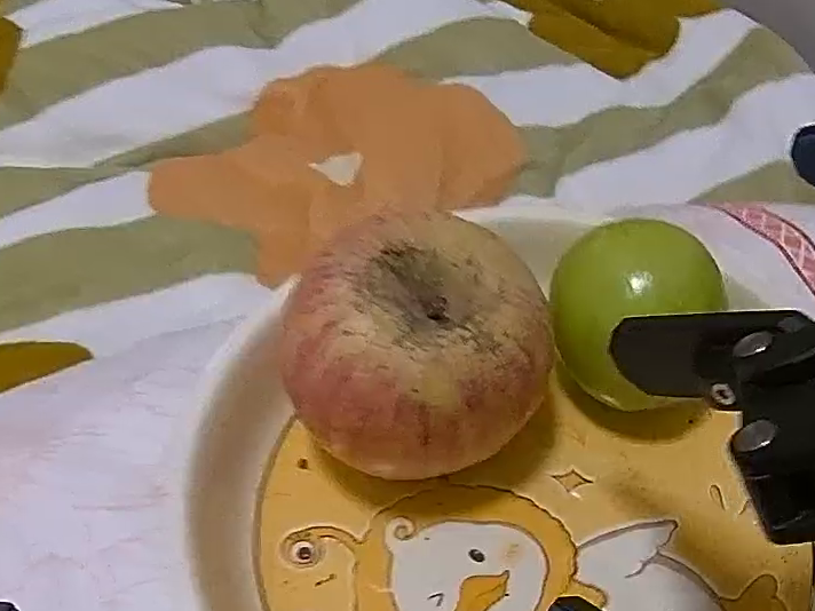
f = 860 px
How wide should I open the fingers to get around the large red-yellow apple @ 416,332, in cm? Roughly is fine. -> 7 centimeters
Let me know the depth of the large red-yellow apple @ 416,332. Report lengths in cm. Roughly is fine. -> 20 centimeters
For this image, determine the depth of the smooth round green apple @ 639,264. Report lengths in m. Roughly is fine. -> 0.22 meters
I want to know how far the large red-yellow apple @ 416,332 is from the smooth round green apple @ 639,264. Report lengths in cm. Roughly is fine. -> 7 centimeters
